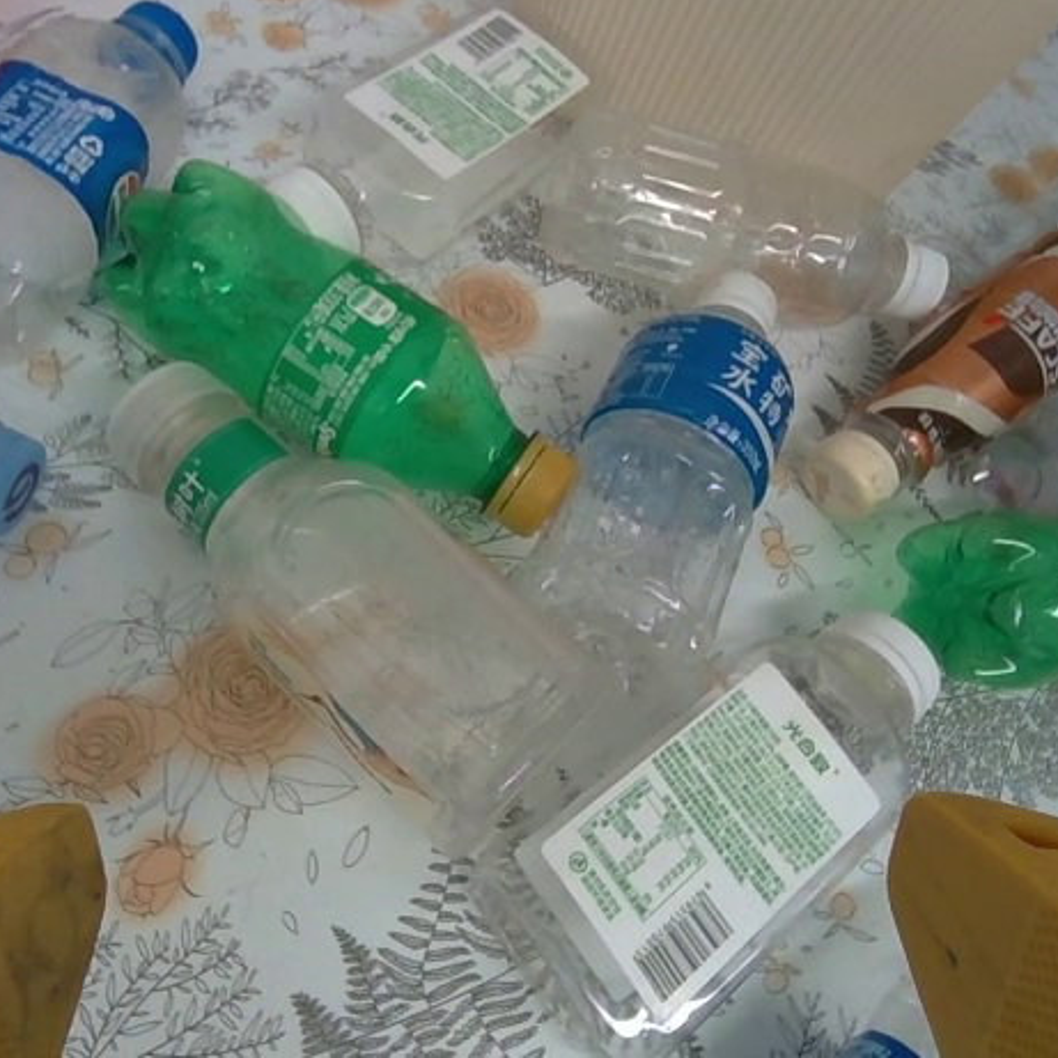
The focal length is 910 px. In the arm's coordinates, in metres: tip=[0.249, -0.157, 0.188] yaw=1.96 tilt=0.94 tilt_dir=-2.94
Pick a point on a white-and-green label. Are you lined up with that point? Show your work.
White-and-green label: at (717, 838)
Where the gripper would land, going straight down: (339, 924)
Offset right in the picture ≈ 0.098 m
Offset up in the picture ≈ 0.020 m
Picture right, in the arm's axes = (cos(yaw), sin(yaw)) = (cos(1.96), sin(1.96)) = (-0.379, 0.925)
Picture up, in the arm's axes = (-sin(yaw), cos(yaw)) = (-0.925, -0.379)
Move = offset right · picture right + offset up · picture up = 0.098 · (-0.379, 0.925) + 0.020 · (-0.925, -0.379) = (-0.056, 0.083) m
Target = tip + move = (0.249, -0.157) + (-0.056, 0.083) = (0.193, -0.074) m
Distance to move = √((-0.056)² + 0.083²) = 0.100 m
Lined up (within 0.02 m)? 0.100 ≥ 0.02, so no
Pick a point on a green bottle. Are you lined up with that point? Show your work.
Green bottle: at (329, 336)
Where the gripper would land, going straight down: (339, 924)
Offset right in the picture ≈ -0.018 m
Offset up in the picture ≈ 0.154 m
Picture right, in the arm's axes = (cos(yaw), sin(yaw)) = (cos(1.96), sin(1.96)) = (-0.379, 0.925)
Picture up, in the arm's axes = (-sin(yaw), cos(yaw)) = (-0.925, -0.379)
Move = offset right · picture right + offset up · picture up = -0.018 · (-0.379, 0.925) + 0.154 · (-0.925, -0.379) = (-0.136, -0.075) m
Target = tip + move = (0.249, -0.157) + (-0.136, -0.075) = (0.113, -0.232) m
Distance to move = √((-0.136)² + (-0.075)²) = 0.155 m
Lined up (within 0.02 m)? 0.155 ≥ 0.02, so no
